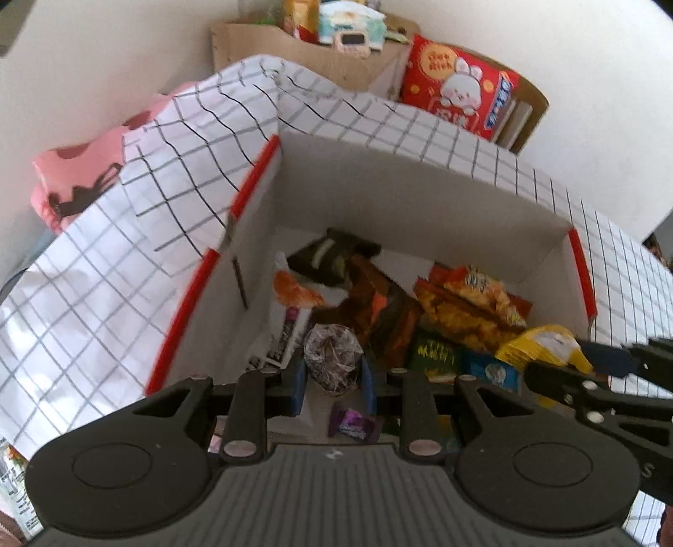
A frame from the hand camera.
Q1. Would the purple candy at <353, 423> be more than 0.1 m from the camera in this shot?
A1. Yes

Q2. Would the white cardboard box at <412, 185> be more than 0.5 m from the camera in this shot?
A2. No

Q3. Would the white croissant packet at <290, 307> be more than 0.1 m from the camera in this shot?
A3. Yes

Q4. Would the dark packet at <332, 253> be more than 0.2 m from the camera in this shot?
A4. Yes

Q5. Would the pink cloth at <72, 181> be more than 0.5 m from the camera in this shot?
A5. No

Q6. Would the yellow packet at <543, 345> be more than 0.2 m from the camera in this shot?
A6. No

